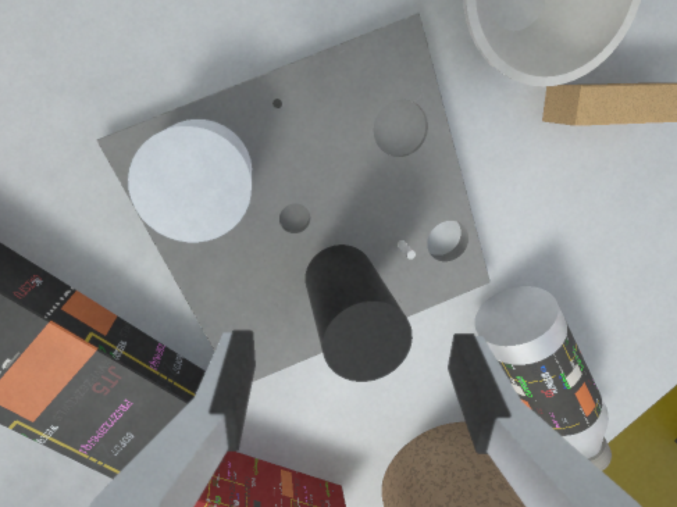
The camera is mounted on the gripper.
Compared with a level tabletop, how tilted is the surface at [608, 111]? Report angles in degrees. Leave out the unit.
0

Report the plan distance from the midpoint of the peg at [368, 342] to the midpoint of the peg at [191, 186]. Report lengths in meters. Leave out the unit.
0.094

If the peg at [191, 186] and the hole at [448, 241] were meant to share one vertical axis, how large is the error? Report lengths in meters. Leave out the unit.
0.140

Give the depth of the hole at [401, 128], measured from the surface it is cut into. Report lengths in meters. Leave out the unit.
0.003

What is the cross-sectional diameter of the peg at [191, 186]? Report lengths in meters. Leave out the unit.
0.049

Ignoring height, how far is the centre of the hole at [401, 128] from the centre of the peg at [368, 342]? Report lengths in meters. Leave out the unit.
0.087

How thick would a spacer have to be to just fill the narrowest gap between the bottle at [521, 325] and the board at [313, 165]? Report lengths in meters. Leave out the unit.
0.017

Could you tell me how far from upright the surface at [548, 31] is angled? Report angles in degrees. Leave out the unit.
46

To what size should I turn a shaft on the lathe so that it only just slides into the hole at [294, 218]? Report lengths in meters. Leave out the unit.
0.017

